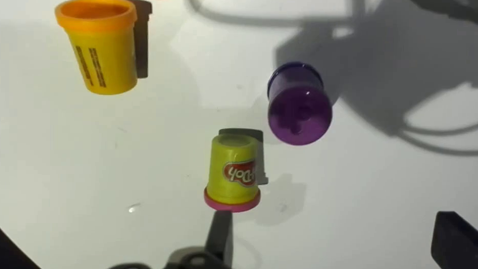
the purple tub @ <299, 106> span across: 4 cm
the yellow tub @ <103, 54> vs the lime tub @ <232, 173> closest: the yellow tub
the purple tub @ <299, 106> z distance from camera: 25 cm
